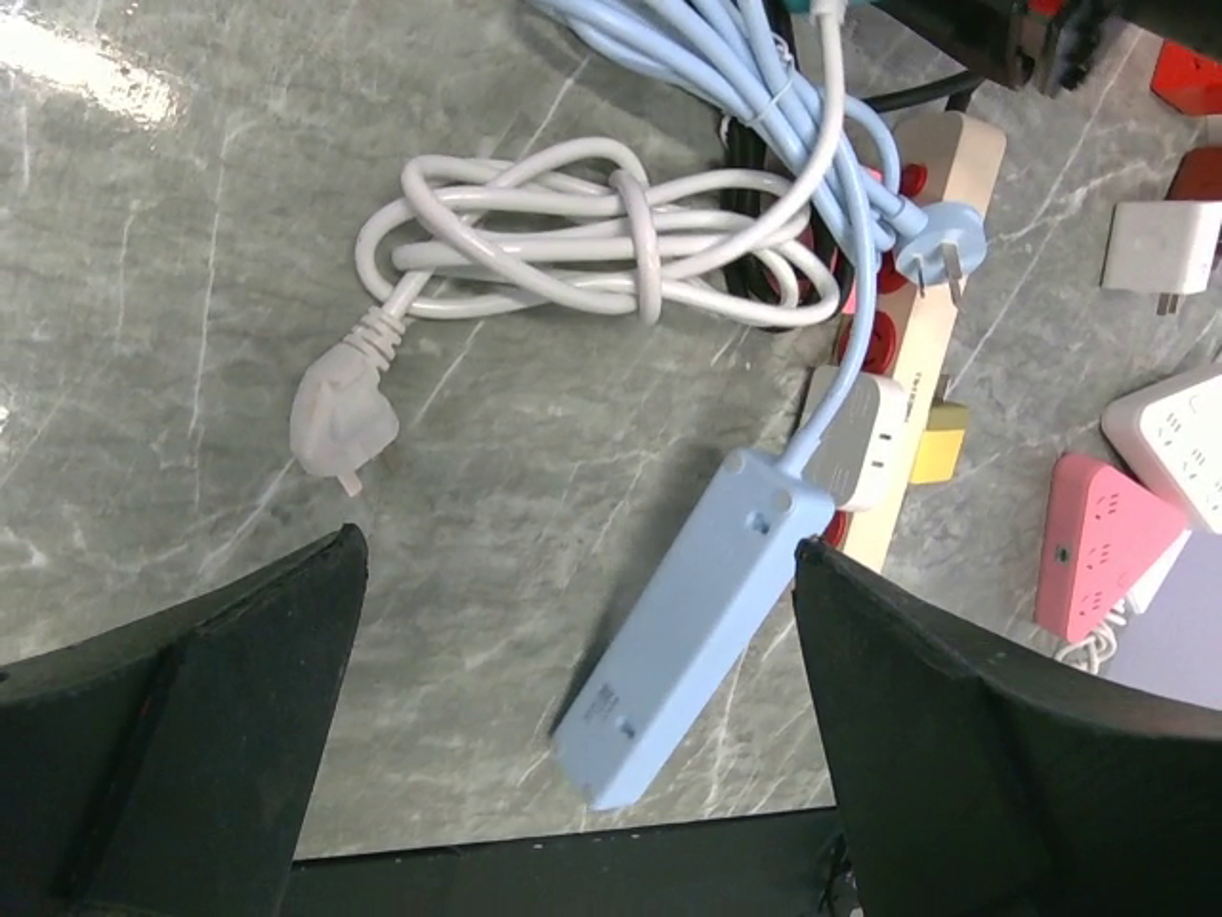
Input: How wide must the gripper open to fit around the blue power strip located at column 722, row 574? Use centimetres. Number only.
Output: 4.8
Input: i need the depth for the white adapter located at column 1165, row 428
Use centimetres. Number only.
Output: 55.2
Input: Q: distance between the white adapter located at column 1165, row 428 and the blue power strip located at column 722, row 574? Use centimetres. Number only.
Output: 45.2
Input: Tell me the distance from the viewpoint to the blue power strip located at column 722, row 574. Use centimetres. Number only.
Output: 30.2
